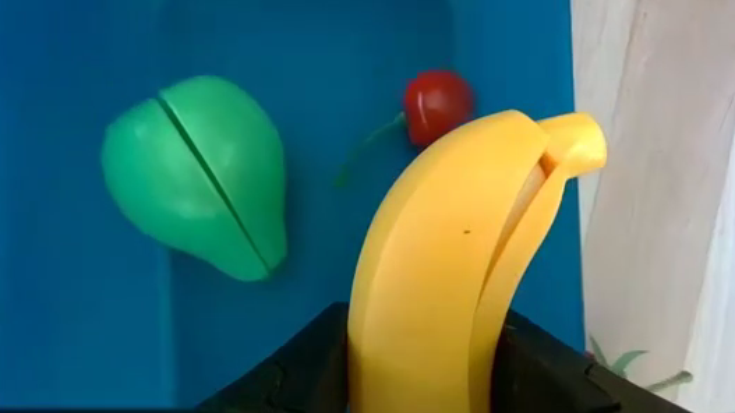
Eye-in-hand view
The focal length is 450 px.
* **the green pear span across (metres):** 0.046
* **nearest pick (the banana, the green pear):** banana
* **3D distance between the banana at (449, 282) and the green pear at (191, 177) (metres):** 0.071
